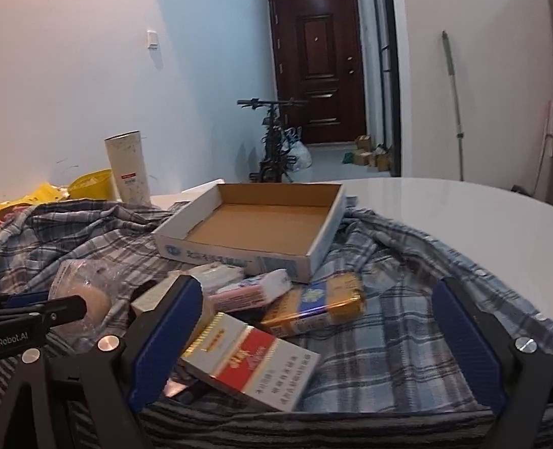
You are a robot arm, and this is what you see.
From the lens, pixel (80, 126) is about 92 cm away.
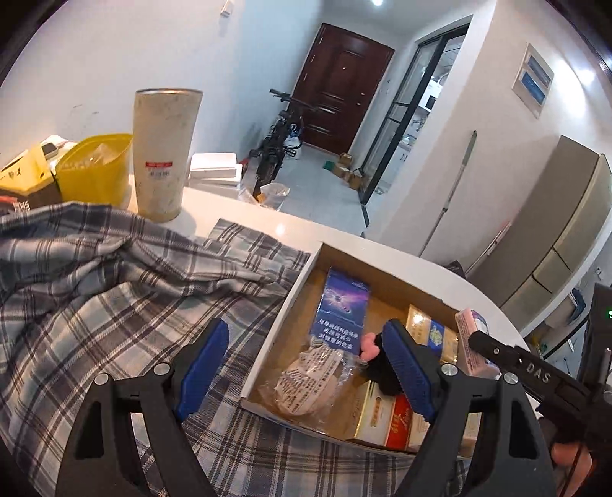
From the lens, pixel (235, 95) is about 125 cm away.
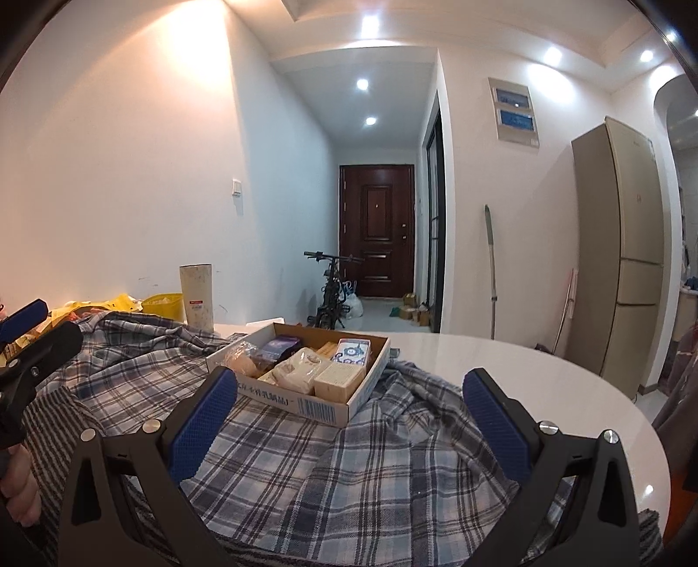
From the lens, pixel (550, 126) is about 117 cm away.
